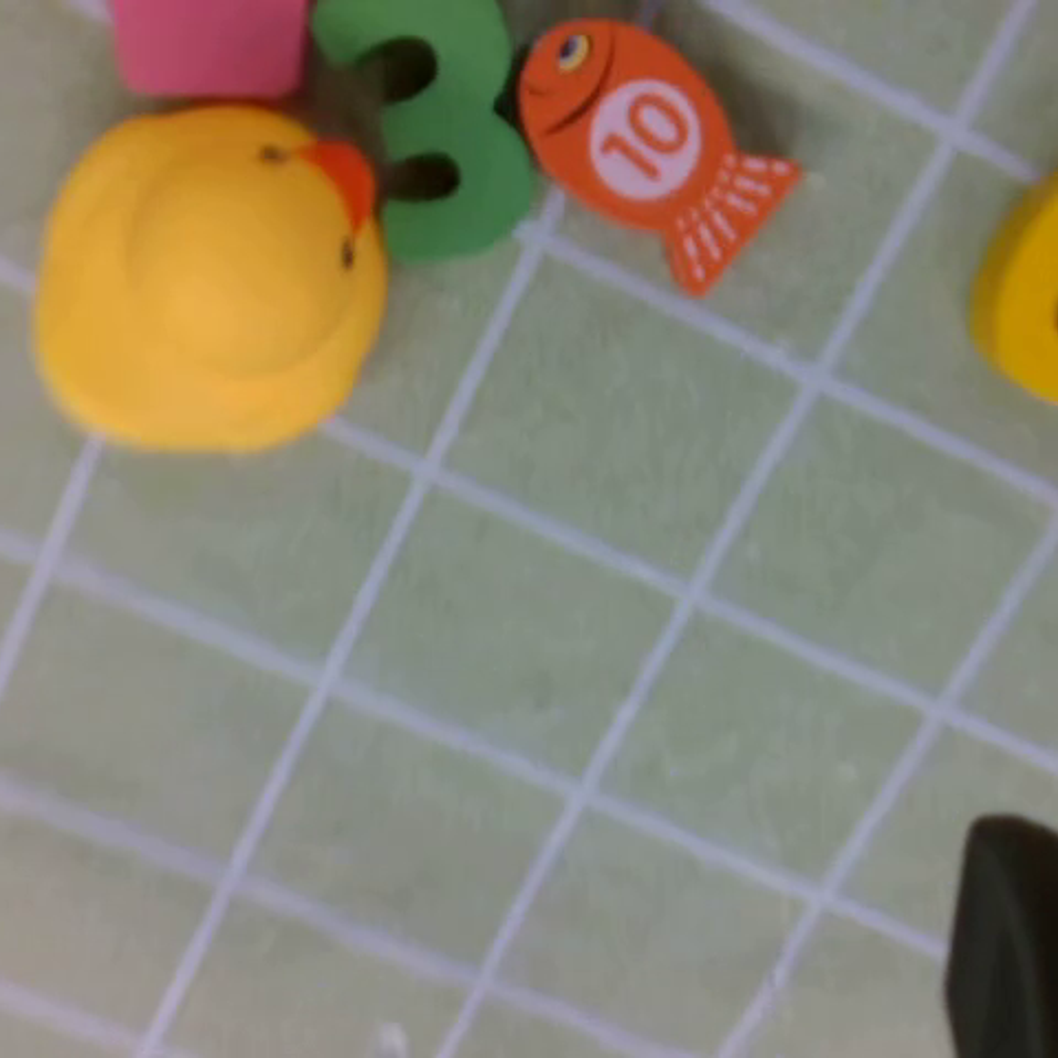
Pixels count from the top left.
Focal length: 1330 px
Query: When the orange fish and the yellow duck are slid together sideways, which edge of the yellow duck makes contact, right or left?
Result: right
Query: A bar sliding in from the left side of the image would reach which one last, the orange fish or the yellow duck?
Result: the orange fish
